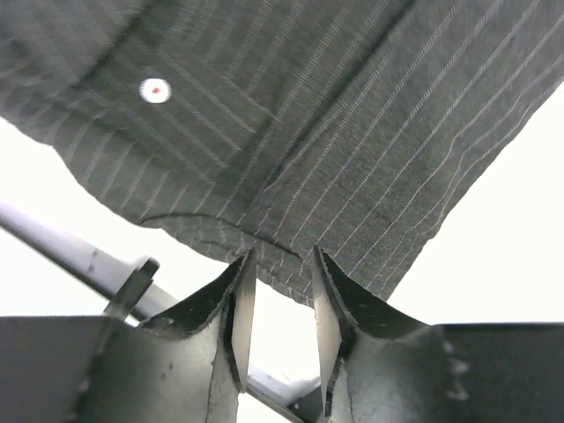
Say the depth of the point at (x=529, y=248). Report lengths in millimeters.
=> 185 millimeters
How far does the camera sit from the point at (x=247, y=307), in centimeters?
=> 11.4 centimeters
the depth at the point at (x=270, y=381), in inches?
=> 9.5 inches
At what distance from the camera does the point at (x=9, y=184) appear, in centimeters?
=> 21.1 centimeters
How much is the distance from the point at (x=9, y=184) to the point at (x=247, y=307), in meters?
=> 0.192 meters
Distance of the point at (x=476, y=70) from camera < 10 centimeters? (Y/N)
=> N
